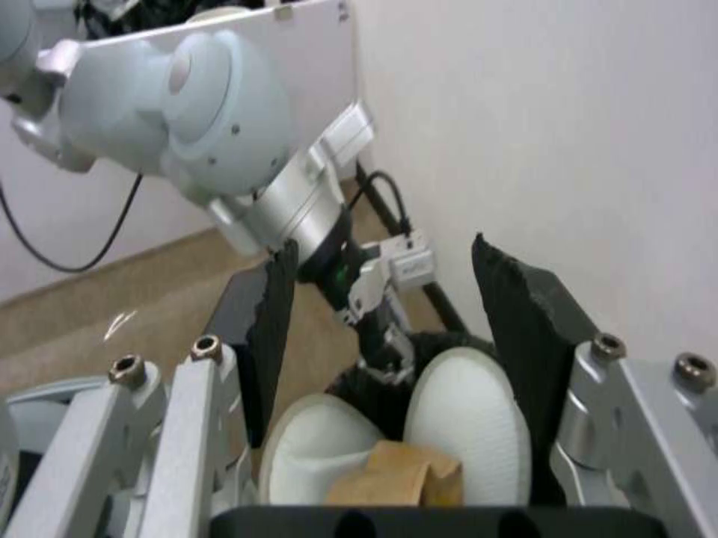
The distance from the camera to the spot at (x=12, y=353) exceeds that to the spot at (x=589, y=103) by 38 cm.
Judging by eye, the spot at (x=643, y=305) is 43 cm from the camera.
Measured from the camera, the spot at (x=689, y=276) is 38 cm away.
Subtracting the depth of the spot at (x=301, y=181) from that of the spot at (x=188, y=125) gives -5 cm.
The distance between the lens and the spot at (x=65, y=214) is 85 cm.
